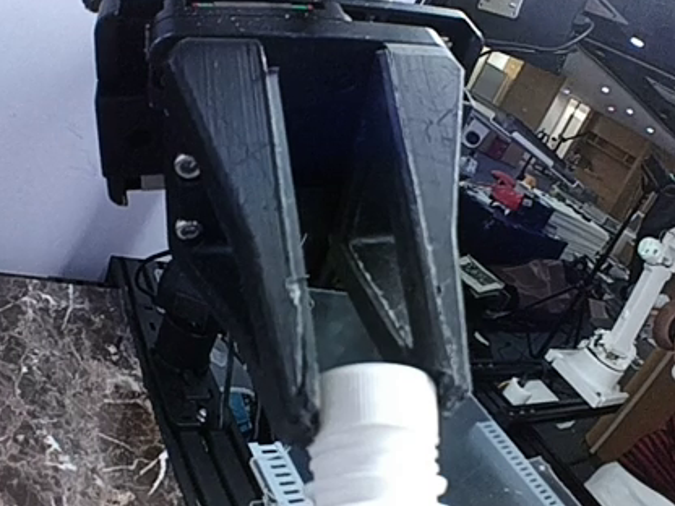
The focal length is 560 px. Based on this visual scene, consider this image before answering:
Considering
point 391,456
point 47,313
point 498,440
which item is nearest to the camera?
point 391,456

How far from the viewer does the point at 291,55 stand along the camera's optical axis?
11.9cm

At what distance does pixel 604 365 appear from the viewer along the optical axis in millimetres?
959

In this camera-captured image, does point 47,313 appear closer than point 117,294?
Yes

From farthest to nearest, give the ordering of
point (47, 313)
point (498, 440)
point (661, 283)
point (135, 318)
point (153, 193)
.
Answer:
point (661, 283)
point (498, 440)
point (153, 193)
point (135, 318)
point (47, 313)

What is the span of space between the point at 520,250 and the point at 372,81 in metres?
3.81

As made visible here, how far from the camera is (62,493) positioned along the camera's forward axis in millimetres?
389

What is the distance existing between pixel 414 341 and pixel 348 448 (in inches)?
1.07

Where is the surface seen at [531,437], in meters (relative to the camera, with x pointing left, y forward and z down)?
(-0.299, 0.792, 0.282)

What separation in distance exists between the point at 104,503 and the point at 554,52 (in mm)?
696

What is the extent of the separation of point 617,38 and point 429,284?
5.35m

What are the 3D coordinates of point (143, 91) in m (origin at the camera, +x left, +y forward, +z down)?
(0.050, 0.135, -0.042)

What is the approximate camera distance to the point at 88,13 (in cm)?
54.5

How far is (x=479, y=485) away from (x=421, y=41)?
2.061 ft

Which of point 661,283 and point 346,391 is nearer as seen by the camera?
point 346,391

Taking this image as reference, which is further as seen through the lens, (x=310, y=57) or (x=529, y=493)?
(x=529, y=493)

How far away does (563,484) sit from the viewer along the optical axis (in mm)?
712

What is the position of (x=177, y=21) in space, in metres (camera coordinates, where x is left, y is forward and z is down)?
(0.036, 0.114, -0.052)

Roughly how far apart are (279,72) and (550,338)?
12.410ft

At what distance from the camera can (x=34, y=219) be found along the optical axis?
64.0 centimetres

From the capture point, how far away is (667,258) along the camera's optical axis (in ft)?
2.92

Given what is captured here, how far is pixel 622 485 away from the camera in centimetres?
87.9

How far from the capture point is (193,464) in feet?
1.58
